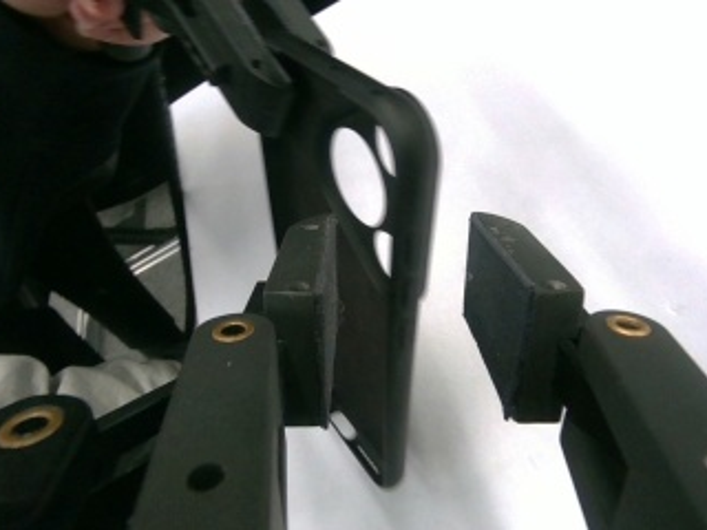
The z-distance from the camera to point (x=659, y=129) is 10.3 inches.
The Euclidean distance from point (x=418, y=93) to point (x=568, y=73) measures 4.1 inches.
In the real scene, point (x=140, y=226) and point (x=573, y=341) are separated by 60.1 inches, point to point.
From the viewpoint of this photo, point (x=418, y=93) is 14.0 inches away.
